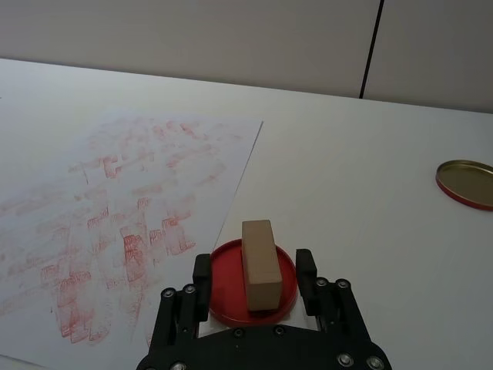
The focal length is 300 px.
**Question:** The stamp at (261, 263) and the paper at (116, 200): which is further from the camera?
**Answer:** Of the pair the stamp at (261, 263) and the paper at (116, 200), the one farther out is the paper.

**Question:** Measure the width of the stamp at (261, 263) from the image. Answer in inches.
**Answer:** For the stamp at (261, 263), the width is 0.8 inches.

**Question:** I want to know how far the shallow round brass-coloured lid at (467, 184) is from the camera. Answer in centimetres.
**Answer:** From where the picture was taken, the shallow round brass-coloured lid at (467, 184) is about 27.6 centimetres away.

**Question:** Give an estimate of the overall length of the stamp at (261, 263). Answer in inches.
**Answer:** A ruler laid along the stamp at (261, 263) would read about 2.1 inches.

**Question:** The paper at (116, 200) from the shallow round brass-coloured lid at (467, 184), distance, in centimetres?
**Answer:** The real-world distance between the paper at (116, 200) and the shallow round brass-coloured lid at (467, 184) is approximately 32.1 centimetres.

